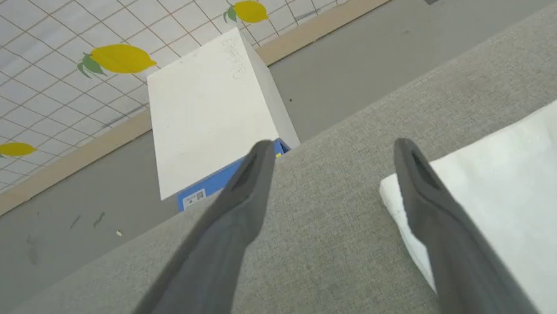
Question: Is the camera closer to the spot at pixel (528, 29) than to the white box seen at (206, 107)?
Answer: Yes.

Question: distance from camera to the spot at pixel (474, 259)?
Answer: About 6.1 cm.

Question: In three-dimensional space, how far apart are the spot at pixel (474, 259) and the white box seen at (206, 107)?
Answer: About 55.3 cm.

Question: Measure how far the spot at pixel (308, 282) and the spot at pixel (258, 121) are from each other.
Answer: About 36.6 cm.

